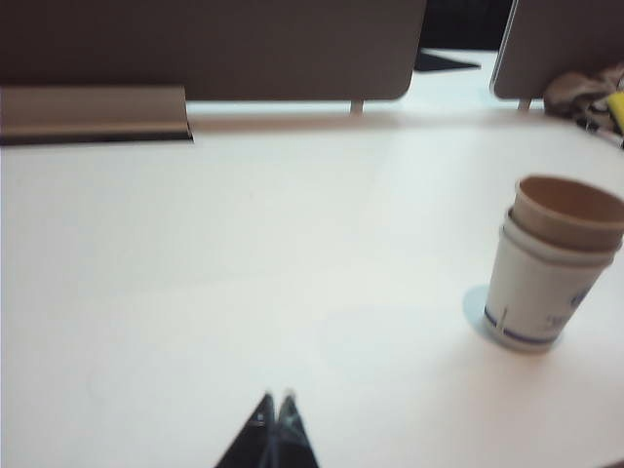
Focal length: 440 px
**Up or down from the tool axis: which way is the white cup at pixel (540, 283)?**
down

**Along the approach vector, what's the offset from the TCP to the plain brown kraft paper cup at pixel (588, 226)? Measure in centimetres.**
17 cm

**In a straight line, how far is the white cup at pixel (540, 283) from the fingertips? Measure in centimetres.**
25 cm

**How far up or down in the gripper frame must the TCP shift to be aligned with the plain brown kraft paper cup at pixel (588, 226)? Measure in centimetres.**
4 cm down

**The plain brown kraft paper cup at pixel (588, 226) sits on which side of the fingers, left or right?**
right

